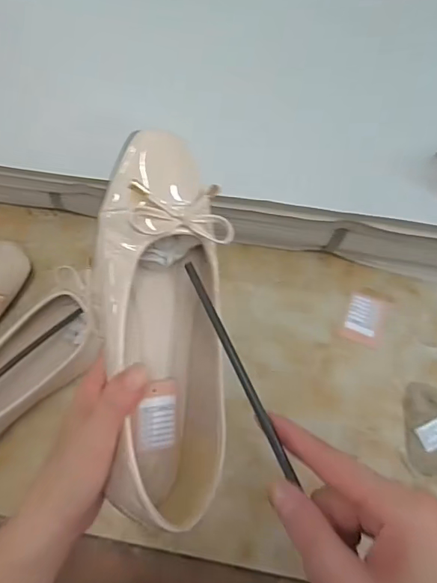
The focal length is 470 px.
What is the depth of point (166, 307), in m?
0.263
